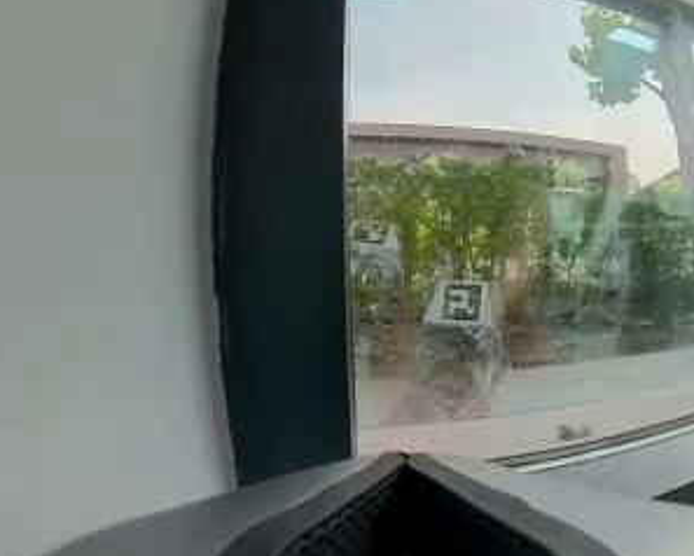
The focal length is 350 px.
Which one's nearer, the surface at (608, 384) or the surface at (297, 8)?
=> The surface at (297, 8).
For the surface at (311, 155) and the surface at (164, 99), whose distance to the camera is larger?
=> The surface at (311, 155).
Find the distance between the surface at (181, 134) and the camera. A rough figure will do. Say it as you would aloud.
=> Nine centimetres.
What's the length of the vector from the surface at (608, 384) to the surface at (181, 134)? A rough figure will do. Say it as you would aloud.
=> Thirty-six centimetres.
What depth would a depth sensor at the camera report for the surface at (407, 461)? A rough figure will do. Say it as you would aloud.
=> Ten centimetres.
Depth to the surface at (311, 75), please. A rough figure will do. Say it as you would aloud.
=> Eleven centimetres.
